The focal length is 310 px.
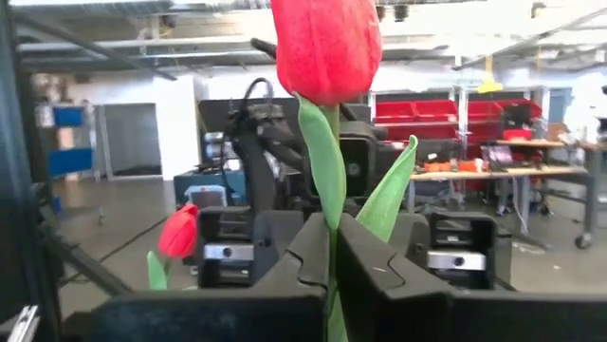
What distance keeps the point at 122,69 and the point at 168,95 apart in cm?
77.8

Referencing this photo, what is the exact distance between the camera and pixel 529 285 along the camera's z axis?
2238mm

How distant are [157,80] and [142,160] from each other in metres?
1.296

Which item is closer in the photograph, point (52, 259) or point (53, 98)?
point (52, 259)

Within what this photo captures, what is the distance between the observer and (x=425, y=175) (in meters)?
2.792

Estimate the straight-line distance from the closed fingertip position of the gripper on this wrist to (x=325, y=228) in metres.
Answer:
0.018

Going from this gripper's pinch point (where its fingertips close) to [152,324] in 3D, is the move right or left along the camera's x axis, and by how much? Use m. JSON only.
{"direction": "left", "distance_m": 0.028}

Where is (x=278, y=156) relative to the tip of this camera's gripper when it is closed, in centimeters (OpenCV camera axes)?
(-4.6, -4.0, 29.6)

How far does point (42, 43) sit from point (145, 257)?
3.469 meters

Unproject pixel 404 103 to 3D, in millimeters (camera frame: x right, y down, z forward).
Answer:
(1225, -855, 3768)

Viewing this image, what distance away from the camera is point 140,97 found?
4837 millimetres

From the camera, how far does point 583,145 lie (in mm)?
2805

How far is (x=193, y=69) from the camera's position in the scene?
493.4cm

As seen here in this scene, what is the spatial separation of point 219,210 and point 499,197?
421.9 cm

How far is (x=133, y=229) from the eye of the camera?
353.0 centimetres

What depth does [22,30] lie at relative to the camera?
370.1 centimetres

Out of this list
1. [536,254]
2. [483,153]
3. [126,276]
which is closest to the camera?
[126,276]

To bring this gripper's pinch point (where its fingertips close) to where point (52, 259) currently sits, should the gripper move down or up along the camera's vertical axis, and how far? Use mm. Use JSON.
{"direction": "down", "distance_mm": 116}

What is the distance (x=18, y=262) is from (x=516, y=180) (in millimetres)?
3693

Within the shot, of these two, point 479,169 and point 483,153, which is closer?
point 479,169

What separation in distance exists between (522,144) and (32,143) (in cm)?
414.0

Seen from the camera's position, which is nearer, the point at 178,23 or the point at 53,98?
the point at 53,98

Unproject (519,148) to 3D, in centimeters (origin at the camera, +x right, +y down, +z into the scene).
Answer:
(246.7, -27.6, 350.0)

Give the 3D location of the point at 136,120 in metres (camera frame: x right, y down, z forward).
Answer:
(-2.692, -0.835, 4.857)

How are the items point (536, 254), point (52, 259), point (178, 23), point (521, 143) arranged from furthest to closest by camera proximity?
1. point (178, 23)
2. point (521, 143)
3. point (536, 254)
4. point (52, 259)

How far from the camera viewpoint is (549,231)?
325.0 centimetres

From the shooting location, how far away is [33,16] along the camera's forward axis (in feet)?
11.791
